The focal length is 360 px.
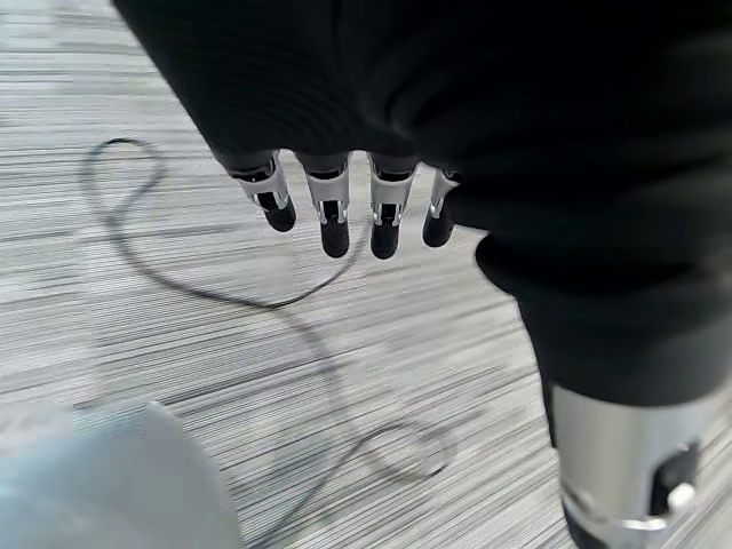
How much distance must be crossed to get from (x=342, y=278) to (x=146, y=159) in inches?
15.27

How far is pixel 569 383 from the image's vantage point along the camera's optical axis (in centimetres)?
8.6

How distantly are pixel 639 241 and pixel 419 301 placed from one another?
2.297 ft

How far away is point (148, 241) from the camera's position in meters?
0.570

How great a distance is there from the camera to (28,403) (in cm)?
44.6

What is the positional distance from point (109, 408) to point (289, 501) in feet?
0.948

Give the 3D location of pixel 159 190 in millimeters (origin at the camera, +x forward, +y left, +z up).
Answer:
(599, 356, 177)

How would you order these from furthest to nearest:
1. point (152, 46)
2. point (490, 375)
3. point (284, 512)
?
point (490, 375) → point (284, 512) → point (152, 46)

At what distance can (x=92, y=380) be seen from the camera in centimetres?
48.9

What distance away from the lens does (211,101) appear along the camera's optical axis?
0.232 feet

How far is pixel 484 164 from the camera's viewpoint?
0.203 ft

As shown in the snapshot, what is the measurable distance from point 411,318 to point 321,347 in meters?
0.200

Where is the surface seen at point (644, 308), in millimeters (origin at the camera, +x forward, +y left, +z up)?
(63, -48, -2)

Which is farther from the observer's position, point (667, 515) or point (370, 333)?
point (370, 333)

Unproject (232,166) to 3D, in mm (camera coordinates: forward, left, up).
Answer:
(103, 40, 38)

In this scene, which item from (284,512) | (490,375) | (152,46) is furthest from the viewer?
(490,375)

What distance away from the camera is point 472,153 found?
61 millimetres

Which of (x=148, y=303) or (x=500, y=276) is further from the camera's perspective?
(x=148, y=303)

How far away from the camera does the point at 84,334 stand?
1.642 feet

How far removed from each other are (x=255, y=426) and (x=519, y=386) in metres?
0.563

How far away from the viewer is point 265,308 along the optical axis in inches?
24.23

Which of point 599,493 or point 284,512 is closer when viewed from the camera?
point 599,493
